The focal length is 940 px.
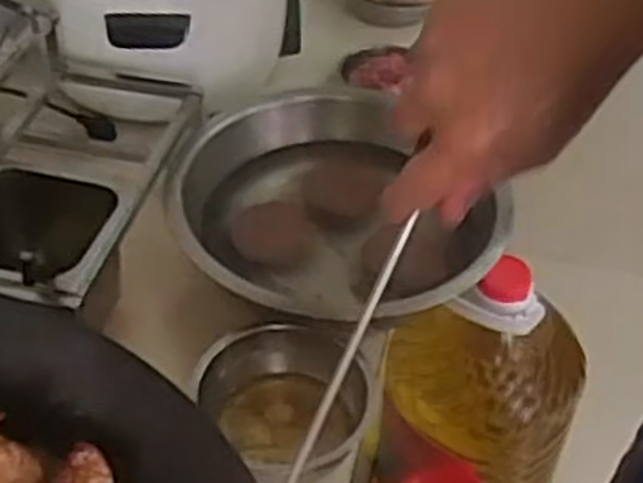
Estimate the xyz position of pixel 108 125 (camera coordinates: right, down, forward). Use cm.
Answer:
(-28.7, -15.8, 130.0)

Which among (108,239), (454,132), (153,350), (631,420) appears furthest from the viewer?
(631,420)

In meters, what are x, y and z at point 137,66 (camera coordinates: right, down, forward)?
(-0.237, -0.226, 1.233)

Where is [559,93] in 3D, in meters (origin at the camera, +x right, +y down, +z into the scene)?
(0.108, -0.067, 0.418)

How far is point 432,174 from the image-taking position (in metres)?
0.43

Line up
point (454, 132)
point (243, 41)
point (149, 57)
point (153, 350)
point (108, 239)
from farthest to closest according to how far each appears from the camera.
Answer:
point (243, 41) > point (149, 57) > point (153, 350) > point (108, 239) > point (454, 132)

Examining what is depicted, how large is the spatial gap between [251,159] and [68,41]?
0.28 meters

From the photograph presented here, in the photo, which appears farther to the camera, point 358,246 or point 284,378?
point 358,246

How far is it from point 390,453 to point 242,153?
487mm

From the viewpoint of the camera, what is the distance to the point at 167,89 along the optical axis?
3.883 feet

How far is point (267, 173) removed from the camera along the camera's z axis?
1198mm

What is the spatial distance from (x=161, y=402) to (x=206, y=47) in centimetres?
68.5

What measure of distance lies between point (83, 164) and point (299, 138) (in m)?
0.28

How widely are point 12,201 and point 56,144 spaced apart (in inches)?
8.74

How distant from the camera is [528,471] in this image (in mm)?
1265

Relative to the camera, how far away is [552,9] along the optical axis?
40.4cm

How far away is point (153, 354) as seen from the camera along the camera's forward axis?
1.10 m

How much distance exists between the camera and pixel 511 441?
121.5cm

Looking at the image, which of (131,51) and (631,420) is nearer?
(131,51)

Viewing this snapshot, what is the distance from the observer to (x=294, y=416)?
0.98 metres

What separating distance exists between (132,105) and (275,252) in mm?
351

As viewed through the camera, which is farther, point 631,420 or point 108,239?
point 631,420

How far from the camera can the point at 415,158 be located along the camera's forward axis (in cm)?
45.6
